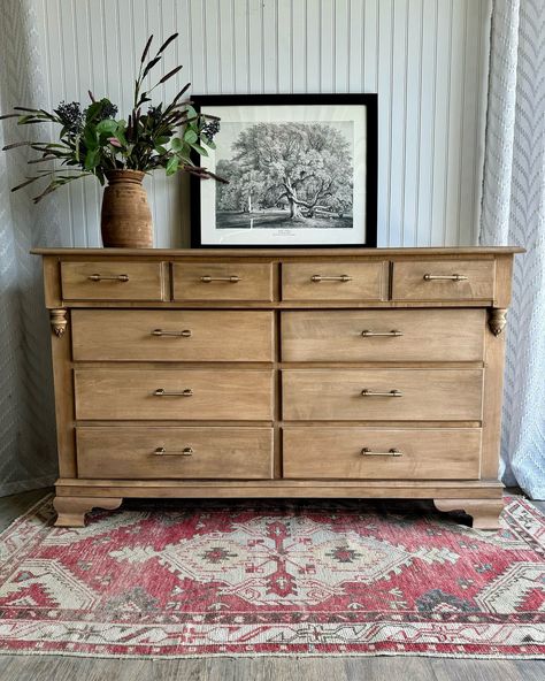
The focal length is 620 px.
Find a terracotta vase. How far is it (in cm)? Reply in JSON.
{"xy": [125, 212], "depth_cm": 200.2}
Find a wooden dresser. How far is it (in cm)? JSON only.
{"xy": [278, 373], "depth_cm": 190.8}
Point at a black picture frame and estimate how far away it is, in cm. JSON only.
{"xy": [290, 102], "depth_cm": 223.4}
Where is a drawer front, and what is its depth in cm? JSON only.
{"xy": [383, 335], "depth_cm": 187.4}
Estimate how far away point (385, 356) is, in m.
1.887
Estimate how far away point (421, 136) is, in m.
2.263
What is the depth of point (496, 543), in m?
1.869
